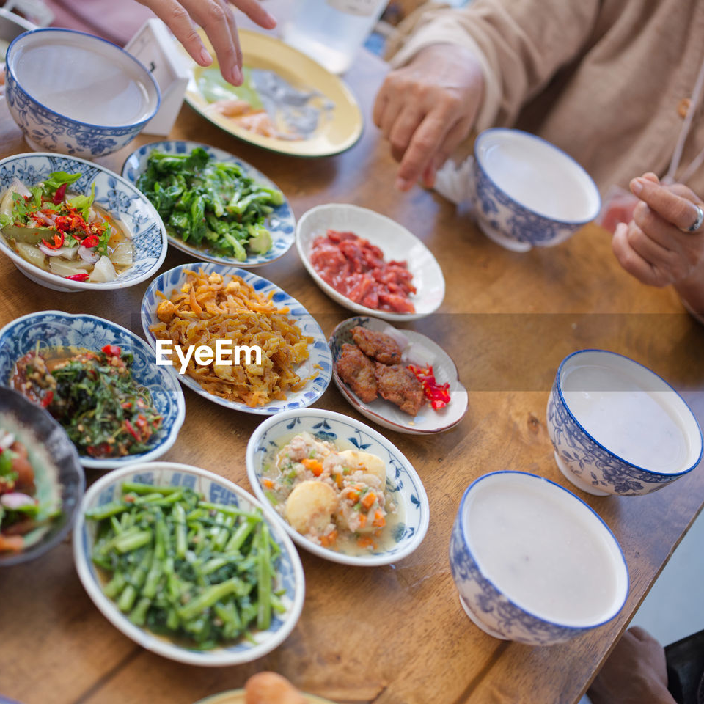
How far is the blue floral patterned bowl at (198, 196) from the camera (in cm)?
78.4
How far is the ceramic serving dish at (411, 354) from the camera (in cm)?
73.1
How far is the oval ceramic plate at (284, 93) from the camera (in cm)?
96.0
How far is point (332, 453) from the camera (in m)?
0.648
